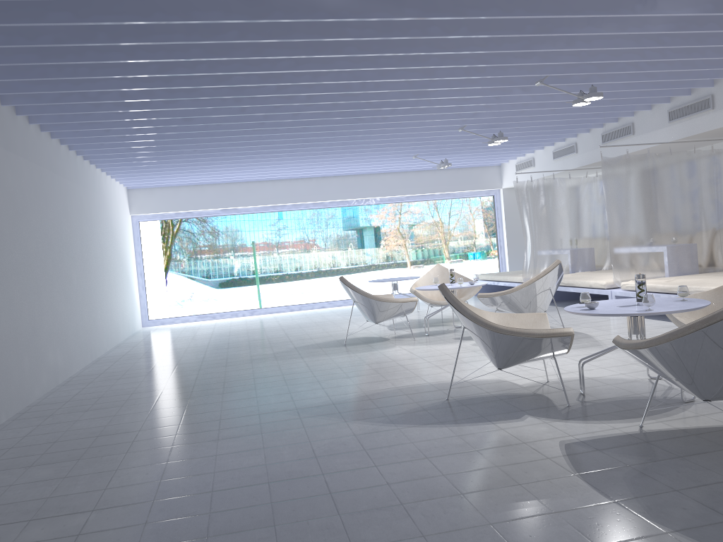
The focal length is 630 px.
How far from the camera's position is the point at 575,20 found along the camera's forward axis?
4568 mm

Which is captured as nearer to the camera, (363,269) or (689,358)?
(689,358)

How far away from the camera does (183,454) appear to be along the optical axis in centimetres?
339

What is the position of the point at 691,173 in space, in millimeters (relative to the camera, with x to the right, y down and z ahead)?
(3930, -1164, 7455)

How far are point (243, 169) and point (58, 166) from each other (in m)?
3.61

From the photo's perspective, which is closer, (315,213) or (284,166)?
(284,166)

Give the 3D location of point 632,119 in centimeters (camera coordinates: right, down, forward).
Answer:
(355, -199, 822)

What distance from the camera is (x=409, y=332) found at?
6.81 meters

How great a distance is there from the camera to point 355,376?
509 cm

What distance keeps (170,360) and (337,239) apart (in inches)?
276

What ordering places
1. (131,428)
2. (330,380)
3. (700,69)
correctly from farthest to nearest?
1. (700,69)
2. (330,380)
3. (131,428)

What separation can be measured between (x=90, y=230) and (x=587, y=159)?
7.02 meters

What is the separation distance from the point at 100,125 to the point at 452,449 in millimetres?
4977

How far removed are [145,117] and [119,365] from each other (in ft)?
8.88

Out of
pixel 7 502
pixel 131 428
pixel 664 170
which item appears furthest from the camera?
pixel 664 170

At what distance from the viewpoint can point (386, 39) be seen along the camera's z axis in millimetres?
4326

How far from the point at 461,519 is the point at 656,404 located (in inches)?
71.8

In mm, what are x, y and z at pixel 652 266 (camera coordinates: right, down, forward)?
(3436, -54, 7388)

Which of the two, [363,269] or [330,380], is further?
[363,269]

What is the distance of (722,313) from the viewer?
254cm

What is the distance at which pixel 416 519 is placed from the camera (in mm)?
2326

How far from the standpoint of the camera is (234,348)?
291 inches

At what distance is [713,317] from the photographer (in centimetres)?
256
